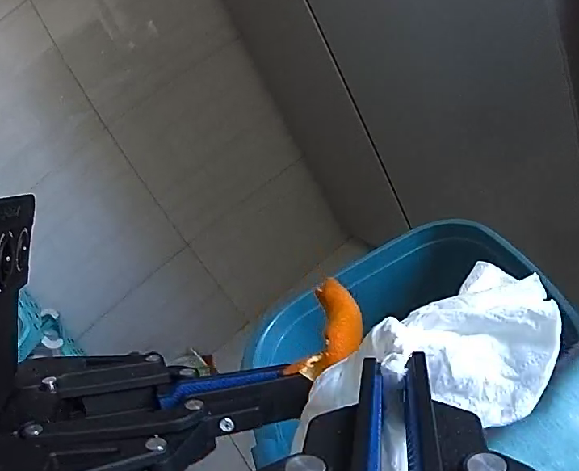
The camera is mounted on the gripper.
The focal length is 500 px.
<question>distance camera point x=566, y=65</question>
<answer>0.481 m</answer>
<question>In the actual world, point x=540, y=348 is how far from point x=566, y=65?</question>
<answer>0.484 m</answer>
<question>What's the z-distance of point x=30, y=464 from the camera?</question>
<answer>0.128 m</answer>
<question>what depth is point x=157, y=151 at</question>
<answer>1.279 m</answer>
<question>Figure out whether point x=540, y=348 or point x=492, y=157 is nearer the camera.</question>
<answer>point x=540, y=348</answer>
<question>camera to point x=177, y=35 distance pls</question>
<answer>1.195 m</answer>
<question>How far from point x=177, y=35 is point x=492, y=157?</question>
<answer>0.874 m</answer>
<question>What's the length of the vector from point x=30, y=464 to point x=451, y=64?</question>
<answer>0.687 m</answer>
